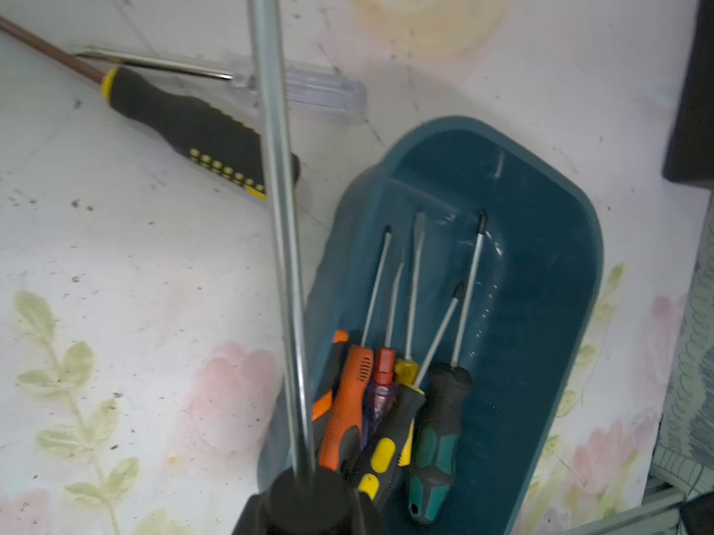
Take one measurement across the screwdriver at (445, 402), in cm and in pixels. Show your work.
Physical span ≈ 20.6 cm
Opposite edges: (421, 523), (484, 212)
Span in pixels = sqrt((484 - 421)^2 + (523 - 212)^2) = 317 px
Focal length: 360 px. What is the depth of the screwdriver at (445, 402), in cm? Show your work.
Distance = focal length * physical span / span in pixels = 360 * 20.6 / 317 = 23.4 cm
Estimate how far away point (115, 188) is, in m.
0.179
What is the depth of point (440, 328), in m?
0.251
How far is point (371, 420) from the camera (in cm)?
23.2
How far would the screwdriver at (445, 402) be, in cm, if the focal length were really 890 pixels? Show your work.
Distance = focal length * physical span / span in pixels = 890 * 20.6 / 317 = 57.8 cm
